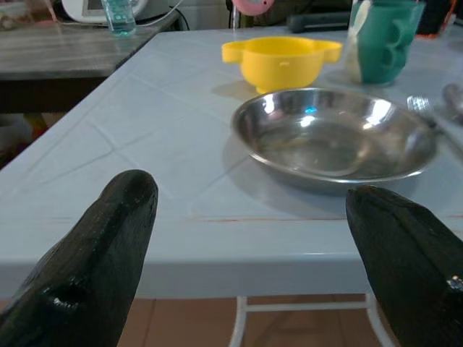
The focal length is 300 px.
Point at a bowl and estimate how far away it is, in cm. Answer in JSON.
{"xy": [327, 139], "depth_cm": 27.5}
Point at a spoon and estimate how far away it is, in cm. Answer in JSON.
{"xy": [418, 104], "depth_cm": 31.6}
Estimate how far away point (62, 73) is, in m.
0.512
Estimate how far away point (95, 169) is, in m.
0.249
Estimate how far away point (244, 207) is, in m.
0.206
